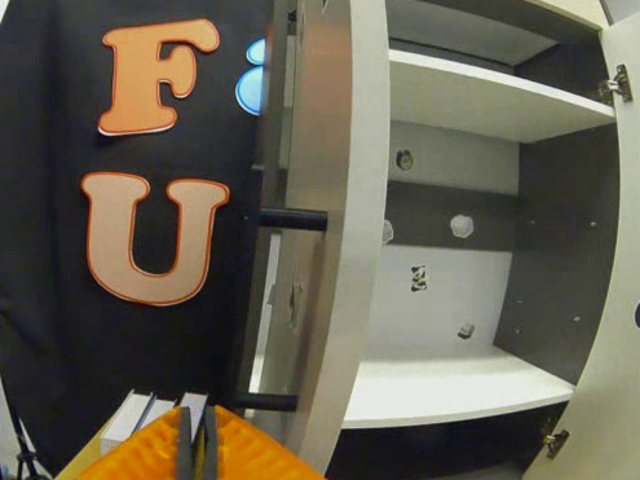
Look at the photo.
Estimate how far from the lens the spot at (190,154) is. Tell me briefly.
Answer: The camera is separated from the spot at (190,154) by 516mm.
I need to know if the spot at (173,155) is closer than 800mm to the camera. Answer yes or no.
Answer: Yes.
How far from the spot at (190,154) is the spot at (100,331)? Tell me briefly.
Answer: The actual distance between the spot at (100,331) and the spot at (190,154) is close to 319mm.
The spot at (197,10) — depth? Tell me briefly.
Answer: In this image, the depth of the spot at (197,10) is roughly 494mm.
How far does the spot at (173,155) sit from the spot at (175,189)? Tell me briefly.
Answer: The vector from the spot at (175,189) to the spot at (173,155) has a length of 52mm.
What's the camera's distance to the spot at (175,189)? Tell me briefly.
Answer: The spot at (175,189) has a depth from the camera of 514mm.
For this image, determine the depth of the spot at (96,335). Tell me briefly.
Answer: The distance from the camera to the spot at (96,335) is 521mm.
